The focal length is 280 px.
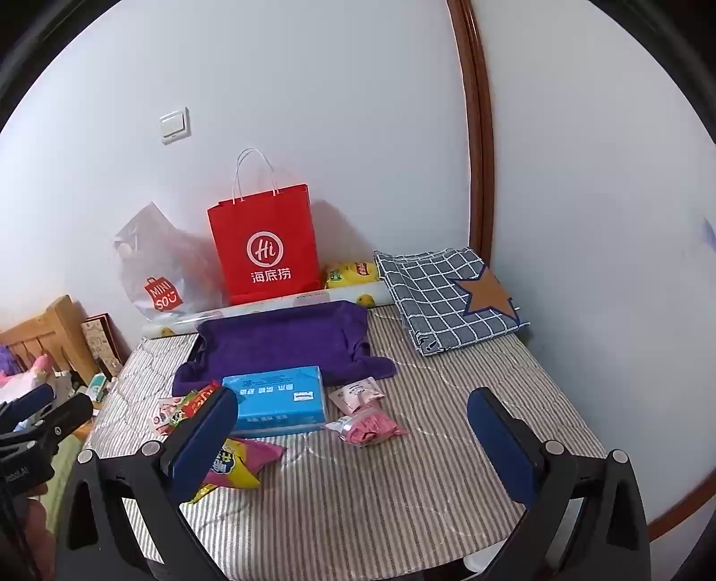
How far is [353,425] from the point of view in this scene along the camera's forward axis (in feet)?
1.036

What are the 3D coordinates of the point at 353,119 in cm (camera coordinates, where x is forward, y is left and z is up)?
(56.5, -0.1, 47.3)

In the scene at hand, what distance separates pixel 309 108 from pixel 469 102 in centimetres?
42.7

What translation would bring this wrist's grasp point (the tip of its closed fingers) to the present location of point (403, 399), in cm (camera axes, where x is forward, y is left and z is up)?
(27.4, -7.6, -9.9)

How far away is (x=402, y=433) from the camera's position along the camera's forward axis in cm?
34.4

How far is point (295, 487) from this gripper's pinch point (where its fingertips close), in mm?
255

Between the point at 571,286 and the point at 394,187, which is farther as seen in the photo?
the point at 394,187

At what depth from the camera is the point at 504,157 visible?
54.2 cm

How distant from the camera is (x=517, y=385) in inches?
15.40

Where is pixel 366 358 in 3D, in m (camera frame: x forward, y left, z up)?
(0.438, -0.021, -0.077)

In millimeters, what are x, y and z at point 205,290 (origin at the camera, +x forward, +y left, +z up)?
(602, 359, 50)

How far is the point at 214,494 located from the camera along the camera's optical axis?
0.270 m

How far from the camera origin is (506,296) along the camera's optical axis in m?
0.550

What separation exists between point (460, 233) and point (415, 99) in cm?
41.2

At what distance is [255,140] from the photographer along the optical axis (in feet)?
1.823

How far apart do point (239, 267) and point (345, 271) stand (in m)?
0.262

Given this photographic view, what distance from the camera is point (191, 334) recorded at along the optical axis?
59.5 cm

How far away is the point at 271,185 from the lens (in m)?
0.623

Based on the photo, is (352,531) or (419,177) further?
(419,177)

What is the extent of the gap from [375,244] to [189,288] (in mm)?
498

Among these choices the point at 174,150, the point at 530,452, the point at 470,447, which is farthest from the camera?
the point at 174,150

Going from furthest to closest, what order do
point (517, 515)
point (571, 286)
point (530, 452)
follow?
1. point (571, 286)
2. point (517, 515)
3. point (530, 452)

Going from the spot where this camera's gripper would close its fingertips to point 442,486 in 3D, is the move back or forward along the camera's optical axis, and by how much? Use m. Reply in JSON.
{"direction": "forward", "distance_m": 0.145}

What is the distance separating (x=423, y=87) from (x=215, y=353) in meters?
0.823

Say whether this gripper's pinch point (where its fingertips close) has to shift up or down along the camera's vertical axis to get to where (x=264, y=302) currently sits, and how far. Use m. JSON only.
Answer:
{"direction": "up", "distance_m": 0.055}

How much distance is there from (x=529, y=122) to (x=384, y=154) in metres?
0.376

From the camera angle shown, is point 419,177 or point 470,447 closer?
point 470,447
